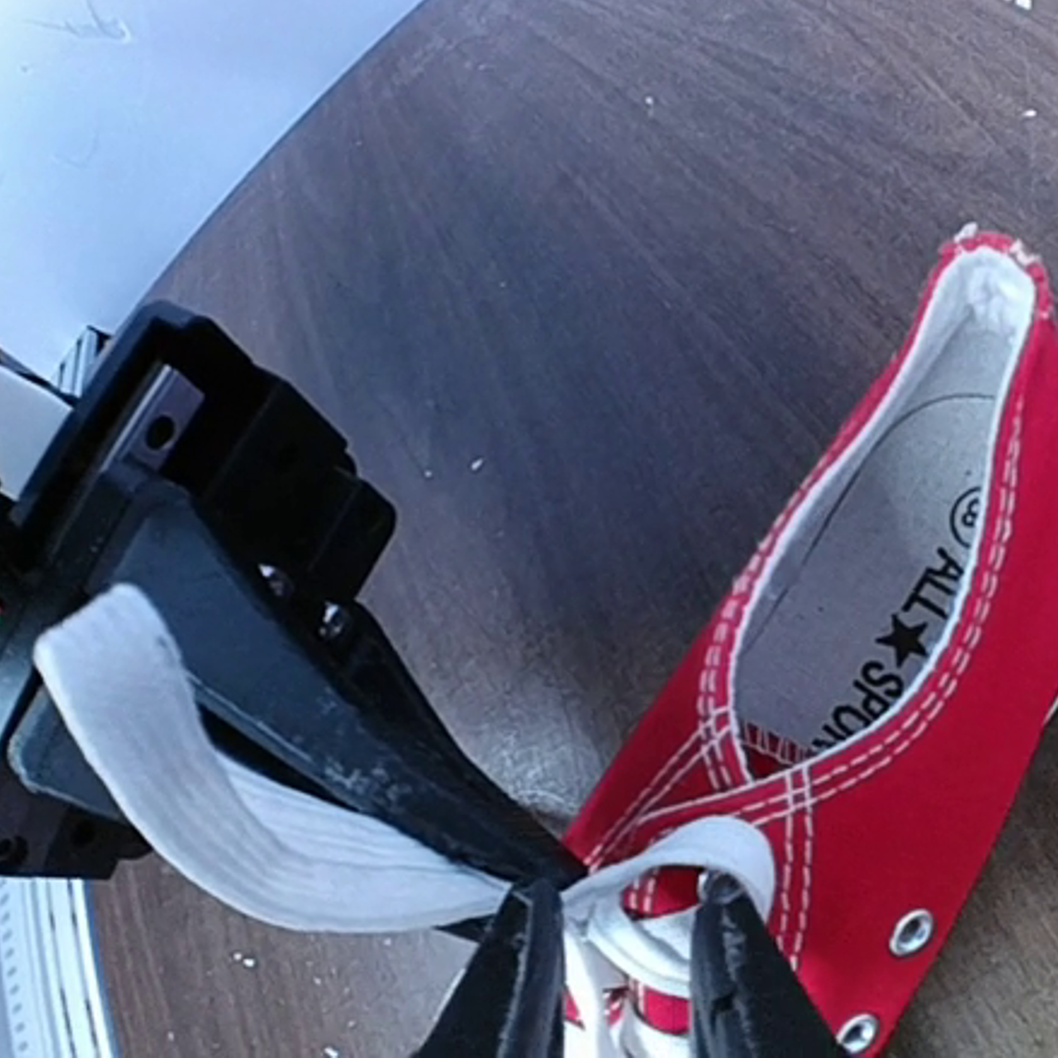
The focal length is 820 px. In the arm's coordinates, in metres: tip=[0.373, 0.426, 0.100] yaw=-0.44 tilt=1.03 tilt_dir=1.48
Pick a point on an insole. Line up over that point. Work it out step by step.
Insole: at (859, 598)
Going straight down, the gripper lands at: (678, 910)
Gap right in the picture ≈ 0.022 m
Gap up in the picture ≈ 0.057 m
Picture right, in the arm's axes = (cos(yaw), sin(yaw)) = (cos(-0.44), sin(-0.44)) = (0.905, -0.426)
Picture up, in the arm's axes = (-sin(yaw), cos(yaw)) = (0.426, 0.905)
Move = gap right × picture right + gap up × picture up = 0.022 × (0.905, -0.426) + 0.057 × (0.426, 0.905) = (0.044, 0.042) m
Goal = tip + move = (0.373, 0.426) + (0.044, 0.042) = (0.417, 0.468) m
Length of the move = √(0.044² + 0.042²) = 0.061 m
Lined up already (within 0.02 m)? 0.061 ≥ 0.02, so no
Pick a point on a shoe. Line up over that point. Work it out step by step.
Shoe: at (945, 649)
Going straight down, the gripper lands at: (678, 910)
Gap right in the picture ≈ 0.041 m
Gap up in the picture ≈ 0.032 m
Picture right, in the arm's axes = (cos(yaw), sin(yaw)) = (cos(-0.44), sin(-0.44)) = (0.905, -0.426)
Picture up, in the arm's axes = (-sin(yaw), cos(yaw)) = (0.426, 0.905)
Move = gap right × picture right + gap up × picture up = 0.041 × (0.905, -0.426) + 0.032 × (0.426, 0.905) = (0.051, 0.011) m
Goal = tip + move = (0.373, 0.426) + (0.051, 0.011) = (0.424, 0.437) m
Length of the move = √(0.051² + 0.011²) = 0.052 m
Lined up already (within 0.02 m)? 0.052 ≥ 0.02, so no
